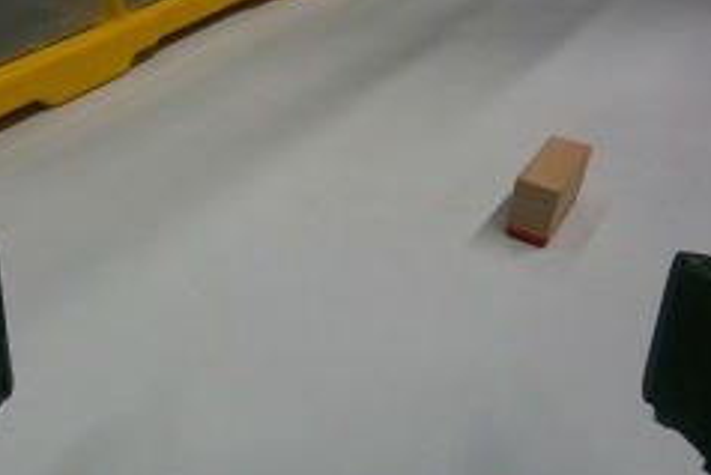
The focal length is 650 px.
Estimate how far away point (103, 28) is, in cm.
34.2
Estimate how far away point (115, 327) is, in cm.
20.7
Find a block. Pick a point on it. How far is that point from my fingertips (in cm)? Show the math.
Where the fingertips would meet: at (321, 291), depth ≈ 11.4 cm
Block: at (548, 192), depth ≈ 21.4 cm
Ahead = object depth − fingertip depth = 21.4 − 11.4 = 10.0 cm
Right of the fingertips ≈ 8.4 cm
Down from the fingertips ≈ -2.6 cm
Distance = √(ahead² + right² + down²) = √(10.0² + 8.4² + (-2.6)²) = 13.3 cm
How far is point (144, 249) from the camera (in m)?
0.237
